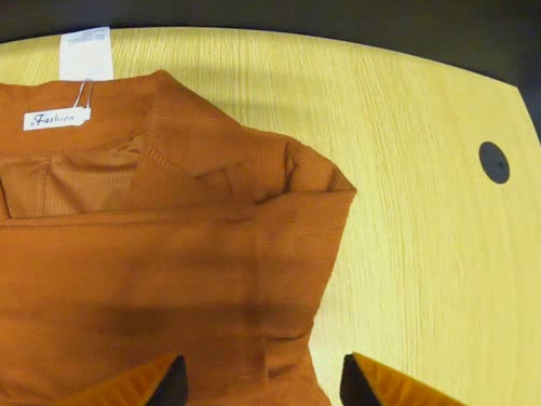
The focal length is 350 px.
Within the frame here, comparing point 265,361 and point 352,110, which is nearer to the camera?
point 265,361

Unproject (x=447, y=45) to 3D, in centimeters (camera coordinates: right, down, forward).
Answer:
(18.8, -19.5, 30.0)

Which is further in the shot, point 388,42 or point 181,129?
point 388,42

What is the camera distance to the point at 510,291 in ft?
0.945

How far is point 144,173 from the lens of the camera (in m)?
0.220

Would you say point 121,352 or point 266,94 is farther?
point 266,94

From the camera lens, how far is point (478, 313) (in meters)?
0.272

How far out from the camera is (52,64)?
0.242 m

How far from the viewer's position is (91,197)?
0.216 meters

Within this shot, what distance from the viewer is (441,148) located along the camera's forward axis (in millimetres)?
302

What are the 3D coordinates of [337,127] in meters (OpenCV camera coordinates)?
(0.056, -0.073, 0.282)

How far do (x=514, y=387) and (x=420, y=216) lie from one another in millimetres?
265

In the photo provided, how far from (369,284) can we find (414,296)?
4.5 centimetres

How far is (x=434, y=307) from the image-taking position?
263 mm

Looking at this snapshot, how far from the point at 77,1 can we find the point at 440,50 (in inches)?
14.12

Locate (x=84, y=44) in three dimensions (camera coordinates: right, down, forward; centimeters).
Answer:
(-16.8, -16.8, 25.3)

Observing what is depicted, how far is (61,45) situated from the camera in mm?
247

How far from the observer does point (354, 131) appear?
285mm

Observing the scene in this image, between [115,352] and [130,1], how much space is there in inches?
11.92

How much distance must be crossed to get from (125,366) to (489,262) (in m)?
0.333

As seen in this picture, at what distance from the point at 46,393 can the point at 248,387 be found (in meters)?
0.146
